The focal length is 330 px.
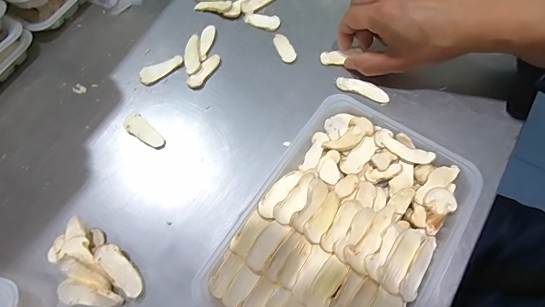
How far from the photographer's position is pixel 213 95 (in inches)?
14.26

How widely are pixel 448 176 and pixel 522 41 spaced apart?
12.7 cm

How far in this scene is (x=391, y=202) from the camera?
0.951 ft

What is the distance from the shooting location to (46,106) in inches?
14.47

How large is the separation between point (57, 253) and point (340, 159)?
269 mm

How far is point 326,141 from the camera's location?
1.039 ft

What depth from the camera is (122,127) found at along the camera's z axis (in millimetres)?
348

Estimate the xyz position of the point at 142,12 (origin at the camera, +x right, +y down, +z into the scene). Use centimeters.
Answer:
(-16.9, -18.2, 42.2)

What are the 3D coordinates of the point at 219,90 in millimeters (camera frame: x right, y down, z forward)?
(-60, -70, 364)

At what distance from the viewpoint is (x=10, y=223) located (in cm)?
31.3

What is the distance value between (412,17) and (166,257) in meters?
0.309

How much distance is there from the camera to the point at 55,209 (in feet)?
1.048

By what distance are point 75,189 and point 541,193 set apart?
1362mm

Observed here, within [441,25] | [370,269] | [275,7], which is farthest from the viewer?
[275,7]

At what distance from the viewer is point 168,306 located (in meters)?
0.283

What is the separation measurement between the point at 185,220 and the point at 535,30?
1.122 ft

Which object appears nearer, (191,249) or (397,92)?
(191,249)

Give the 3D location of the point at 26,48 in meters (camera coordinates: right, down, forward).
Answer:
(-0.293, -0.125, 0.388)

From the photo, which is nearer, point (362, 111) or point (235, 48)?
point (362, 111)

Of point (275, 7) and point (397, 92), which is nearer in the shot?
point (397, 92)

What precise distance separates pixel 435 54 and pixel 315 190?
170mm

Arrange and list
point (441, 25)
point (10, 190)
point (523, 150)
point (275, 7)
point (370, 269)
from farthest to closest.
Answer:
point (523, 150)
point (275, 7)
point (10, 190)
point (441, 25)
point (370, 269)

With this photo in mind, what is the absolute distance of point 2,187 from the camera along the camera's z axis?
0.331m
